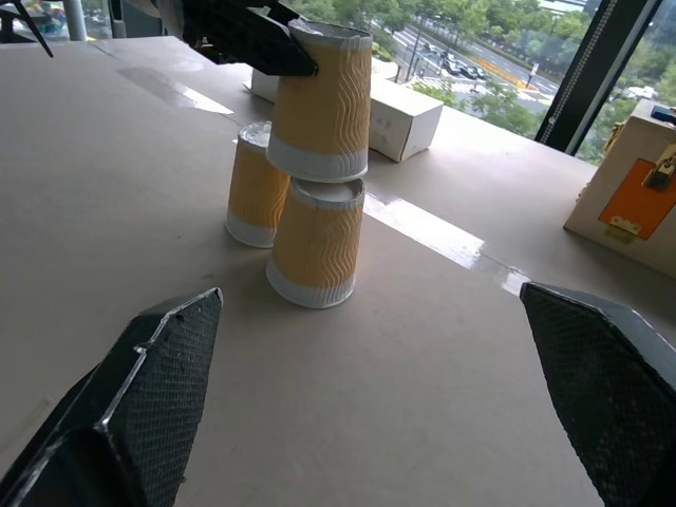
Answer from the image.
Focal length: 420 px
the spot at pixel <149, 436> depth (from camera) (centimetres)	6.5
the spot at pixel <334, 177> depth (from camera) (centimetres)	27.0
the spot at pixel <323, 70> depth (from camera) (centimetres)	24.1
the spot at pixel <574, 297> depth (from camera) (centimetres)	8.3
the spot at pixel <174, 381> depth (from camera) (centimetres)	7.5
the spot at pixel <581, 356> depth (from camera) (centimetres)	7.7
